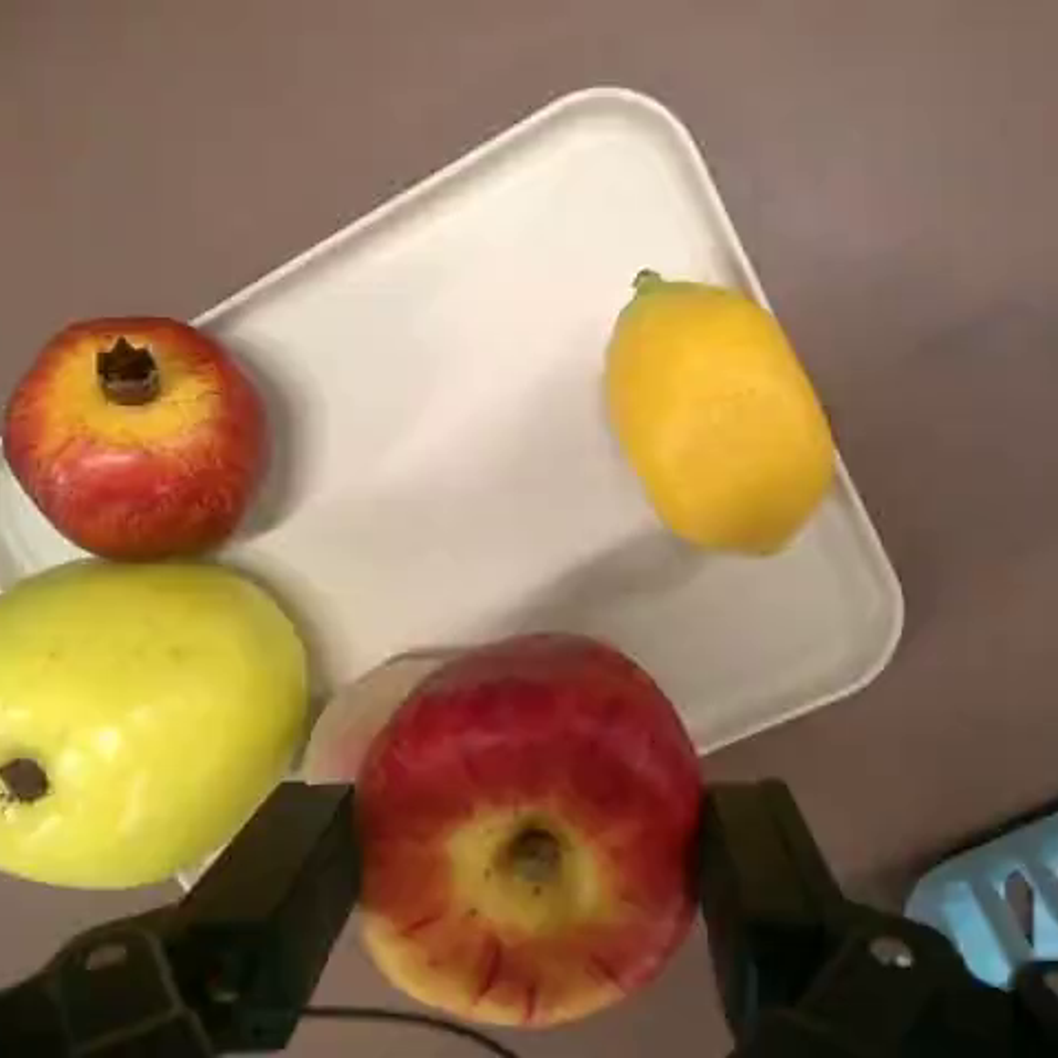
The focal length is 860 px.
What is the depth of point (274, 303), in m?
0.30
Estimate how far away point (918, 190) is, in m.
0.27
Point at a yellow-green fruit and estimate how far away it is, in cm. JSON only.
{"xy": [115, 721], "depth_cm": 24.5}
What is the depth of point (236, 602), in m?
0.28
